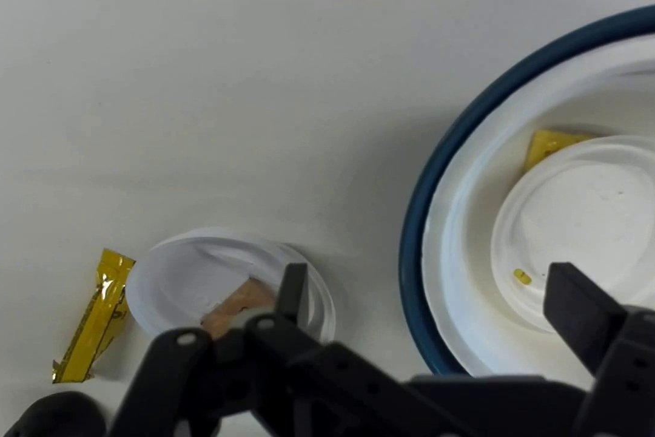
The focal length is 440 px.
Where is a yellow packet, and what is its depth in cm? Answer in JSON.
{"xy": [94, 322], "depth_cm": 27.3}
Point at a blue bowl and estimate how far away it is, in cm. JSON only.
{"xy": [415, 243], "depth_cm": 17.6}
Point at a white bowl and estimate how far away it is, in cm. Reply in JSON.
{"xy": [456, 243], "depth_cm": 19.0}
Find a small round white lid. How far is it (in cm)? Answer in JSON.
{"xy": [592, 212], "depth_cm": 21.1}
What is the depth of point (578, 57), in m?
0.150
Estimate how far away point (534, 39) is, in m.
0.201
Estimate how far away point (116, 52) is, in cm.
22.9
